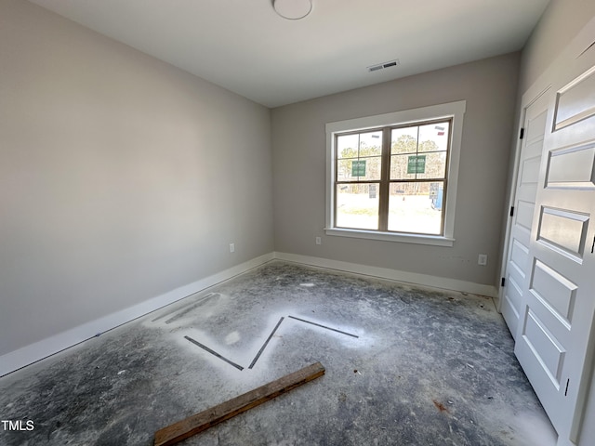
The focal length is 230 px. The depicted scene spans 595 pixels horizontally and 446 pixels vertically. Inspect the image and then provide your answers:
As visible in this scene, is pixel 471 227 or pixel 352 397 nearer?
pixel 352 397

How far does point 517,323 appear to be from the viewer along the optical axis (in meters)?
1.93

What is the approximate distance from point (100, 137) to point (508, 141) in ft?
13.3

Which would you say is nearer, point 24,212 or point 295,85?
point 24,212

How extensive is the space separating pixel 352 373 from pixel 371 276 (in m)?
1.92

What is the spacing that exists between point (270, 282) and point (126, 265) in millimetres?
1691

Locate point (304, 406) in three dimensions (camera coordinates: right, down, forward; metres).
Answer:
(0.04, 1.13, 1.42)

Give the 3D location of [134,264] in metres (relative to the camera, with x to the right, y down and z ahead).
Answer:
(-1.69, 0.43, 2.40)

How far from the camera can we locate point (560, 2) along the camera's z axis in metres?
1.57

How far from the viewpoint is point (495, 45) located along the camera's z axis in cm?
226

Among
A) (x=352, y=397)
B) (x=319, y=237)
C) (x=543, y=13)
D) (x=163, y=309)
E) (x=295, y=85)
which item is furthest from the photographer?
(x=319, y=237)

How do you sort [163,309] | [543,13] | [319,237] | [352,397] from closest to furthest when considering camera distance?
[352,397]
[543,13]
[163,309]
[319,237]

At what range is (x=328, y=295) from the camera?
288 centimetres

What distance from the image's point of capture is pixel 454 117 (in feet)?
8.95

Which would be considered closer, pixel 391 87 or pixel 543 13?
pixel 543 13

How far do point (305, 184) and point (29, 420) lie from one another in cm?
351

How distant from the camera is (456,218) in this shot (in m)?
2.85

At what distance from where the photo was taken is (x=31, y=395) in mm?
1525

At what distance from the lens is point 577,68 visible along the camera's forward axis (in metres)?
1.23

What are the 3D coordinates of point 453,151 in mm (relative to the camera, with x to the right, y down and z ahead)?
(1849, -845, 2758)

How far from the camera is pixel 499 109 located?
2492mm

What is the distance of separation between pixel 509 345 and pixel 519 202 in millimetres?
1265

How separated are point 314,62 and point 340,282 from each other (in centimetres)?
272
